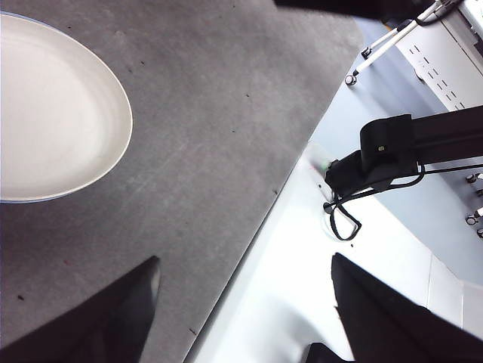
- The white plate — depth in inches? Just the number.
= 13.7
